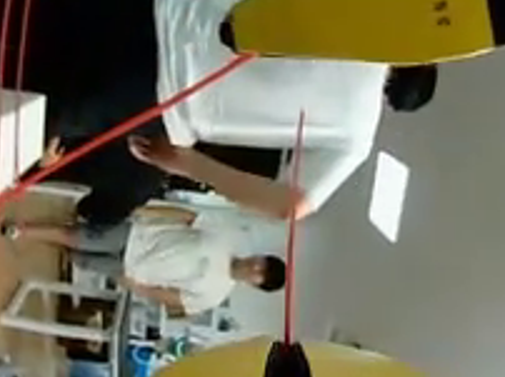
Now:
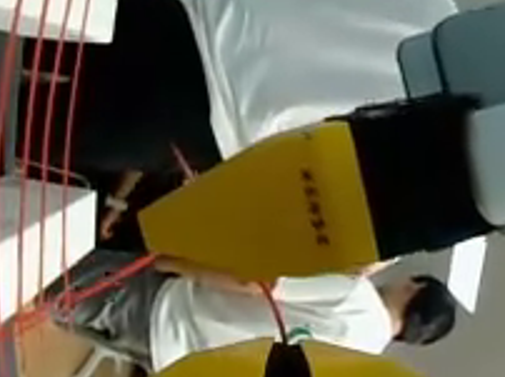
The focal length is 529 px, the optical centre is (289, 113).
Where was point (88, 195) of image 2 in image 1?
[38, 99]
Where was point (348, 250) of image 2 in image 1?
[467, 32]
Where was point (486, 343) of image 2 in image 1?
[408, 272]
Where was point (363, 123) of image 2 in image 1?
out of view
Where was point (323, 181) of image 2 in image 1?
out of view
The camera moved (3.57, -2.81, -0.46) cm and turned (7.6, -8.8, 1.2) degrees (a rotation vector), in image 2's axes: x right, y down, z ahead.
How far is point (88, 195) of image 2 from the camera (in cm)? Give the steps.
Match in image 1: (38, 99)
Lens distortion: too large to triangulate
Depth by eye ≈ 48.8 cm
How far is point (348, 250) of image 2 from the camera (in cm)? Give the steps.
Match in image 1: (467, 32)
Lens distortion: too large to triangulate
Depth by eye ≈ 9.1 cm
